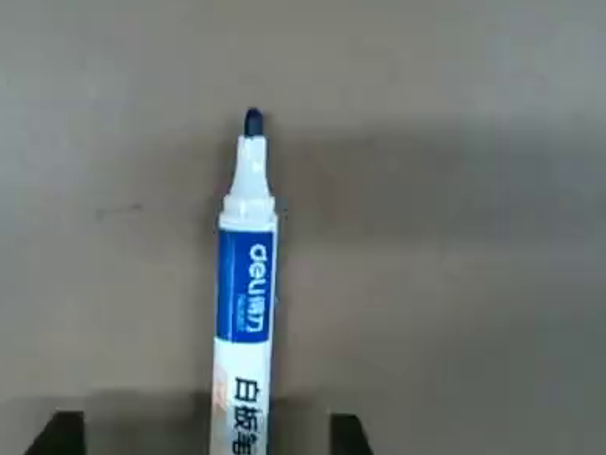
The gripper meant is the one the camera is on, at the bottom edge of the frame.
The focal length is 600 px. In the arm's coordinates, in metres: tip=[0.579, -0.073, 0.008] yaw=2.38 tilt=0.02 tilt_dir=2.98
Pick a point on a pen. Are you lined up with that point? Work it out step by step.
Pen: pixel (241, 373)
Where the gripper would land: (208, 436)
Gap right in the image ≈ 0.009 m
Gap up in the image ≈ 0.018 m
Image right, in the arm's axes = (cos(yaw), sin(yaw)) = (cos(2.38), sin(2.38)) = (-0.724, 0.690)
Image up, in the arm's axes = (-sin(yaw), cos(yaw)) = (-0.690, -0.724)
Move = gap right × image right + gap up × image up = 0.009 × (-0.724, 0.690) + 0.018 × (-0.690, -0.724) = (-0.019, -0.007) m
New position = tip + move = (0.579, -0.073) + (-0.019, -0.007) = (0.560, -0.080) m
Length of the move = √((-0.019)² + (-0.007)²) = 0.02025 m
Lined up (within 0.02 m)? 0.02025 ≥ 0.02, so no
